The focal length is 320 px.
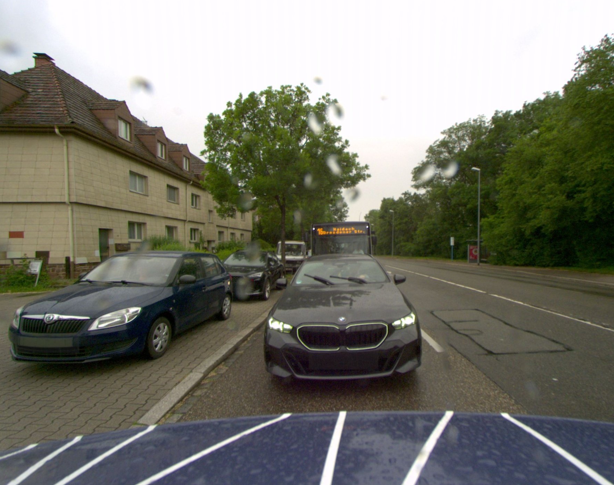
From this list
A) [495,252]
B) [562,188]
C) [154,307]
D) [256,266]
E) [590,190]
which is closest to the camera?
[154,307]

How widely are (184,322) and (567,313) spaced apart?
8.51 meters

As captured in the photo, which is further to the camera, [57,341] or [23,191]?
[23,191]

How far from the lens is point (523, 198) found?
25.3 m

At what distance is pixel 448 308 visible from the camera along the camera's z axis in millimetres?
8133

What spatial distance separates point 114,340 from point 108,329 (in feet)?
0.53

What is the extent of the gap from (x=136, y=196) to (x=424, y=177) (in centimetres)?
4272

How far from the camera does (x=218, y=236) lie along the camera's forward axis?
3057 cm

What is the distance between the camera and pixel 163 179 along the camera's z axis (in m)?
21.0

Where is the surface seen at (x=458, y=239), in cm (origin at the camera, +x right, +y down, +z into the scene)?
(2251, -50, 4398)

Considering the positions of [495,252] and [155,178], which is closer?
[155,178]

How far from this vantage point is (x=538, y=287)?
12132 millimetres

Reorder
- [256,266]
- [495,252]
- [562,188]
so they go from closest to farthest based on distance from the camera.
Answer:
[256,266] → [562,188] → [495,252]

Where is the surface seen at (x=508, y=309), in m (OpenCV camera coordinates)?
(5.28, 1.74, 7.59)

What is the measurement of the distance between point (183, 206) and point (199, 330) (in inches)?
758

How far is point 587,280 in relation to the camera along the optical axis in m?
15.3

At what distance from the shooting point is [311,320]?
12.1 ft

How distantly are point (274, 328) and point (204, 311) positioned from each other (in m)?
2.71

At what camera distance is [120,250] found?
661 inches

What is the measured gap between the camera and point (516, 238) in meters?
27.2

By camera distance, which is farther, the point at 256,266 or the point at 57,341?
the point at 256,266

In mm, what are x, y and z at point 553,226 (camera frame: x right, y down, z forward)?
(16993, -1131, 19772)

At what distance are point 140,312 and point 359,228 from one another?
9.64m
